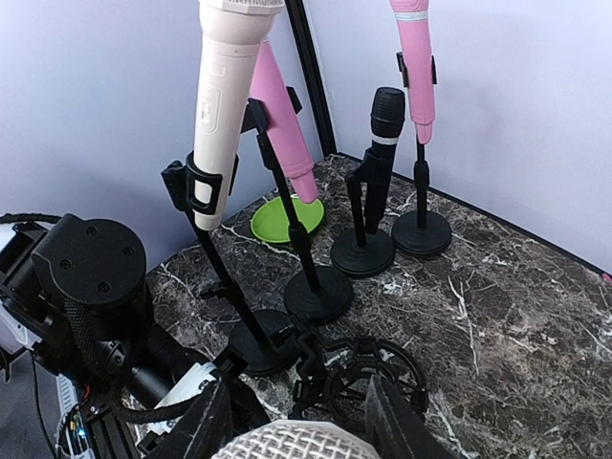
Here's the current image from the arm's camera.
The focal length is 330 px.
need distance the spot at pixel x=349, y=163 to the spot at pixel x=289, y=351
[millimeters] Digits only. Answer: 502
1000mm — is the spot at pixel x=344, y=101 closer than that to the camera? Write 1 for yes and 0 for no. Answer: 1
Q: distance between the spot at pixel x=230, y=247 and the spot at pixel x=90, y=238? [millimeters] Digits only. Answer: 492
